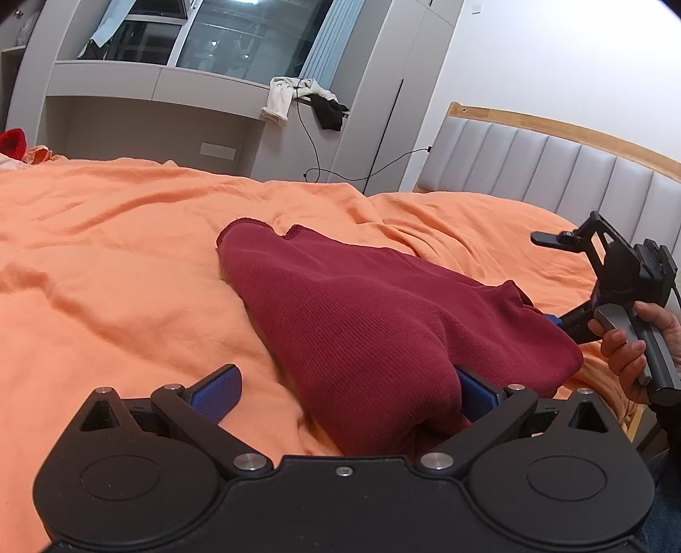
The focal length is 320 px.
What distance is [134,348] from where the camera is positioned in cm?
13.3

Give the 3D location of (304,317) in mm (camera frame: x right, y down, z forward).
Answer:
(-21, 10, 155)

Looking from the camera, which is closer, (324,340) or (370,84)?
(324,340)

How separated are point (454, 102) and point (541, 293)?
1.42m

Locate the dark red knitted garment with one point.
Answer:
(370, 328)

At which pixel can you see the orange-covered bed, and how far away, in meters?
(107, 255), 0.203 meters

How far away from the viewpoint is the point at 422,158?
1872 millimetres

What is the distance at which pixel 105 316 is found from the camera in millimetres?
137

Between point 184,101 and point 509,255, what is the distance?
1.59 meters

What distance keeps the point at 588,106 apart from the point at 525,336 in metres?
1.54

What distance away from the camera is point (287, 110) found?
4.624ft

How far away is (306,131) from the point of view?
61.97 inches

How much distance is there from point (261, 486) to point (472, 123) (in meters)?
1.60

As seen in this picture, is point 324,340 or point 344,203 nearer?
point 324,340

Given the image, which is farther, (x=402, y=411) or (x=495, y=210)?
(x=495, y=210)

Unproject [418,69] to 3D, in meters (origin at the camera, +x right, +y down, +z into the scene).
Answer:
(0.456, -1.483, 1.667)

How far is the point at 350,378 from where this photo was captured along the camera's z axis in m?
0.12

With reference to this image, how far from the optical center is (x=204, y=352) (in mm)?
148

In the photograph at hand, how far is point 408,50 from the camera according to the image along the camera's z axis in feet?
5.15
